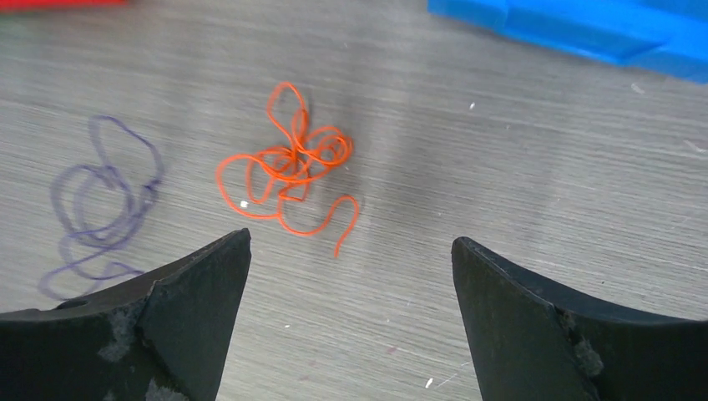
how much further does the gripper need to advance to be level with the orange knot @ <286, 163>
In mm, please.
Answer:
Approximately 103mm.
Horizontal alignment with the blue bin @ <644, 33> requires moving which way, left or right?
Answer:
Hmm, right.
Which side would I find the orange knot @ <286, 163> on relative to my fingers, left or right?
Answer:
Left for the orange knot @ <286, 163>.
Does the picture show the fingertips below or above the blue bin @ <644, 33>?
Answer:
In the picture, the fingertips are below the blue bin @ <644, 33>.
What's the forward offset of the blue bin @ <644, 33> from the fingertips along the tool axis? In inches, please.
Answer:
Looks like 3.3in.
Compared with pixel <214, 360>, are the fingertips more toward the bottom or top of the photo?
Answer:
The fingertips are closer to the top edge than pixel <214, 360>.
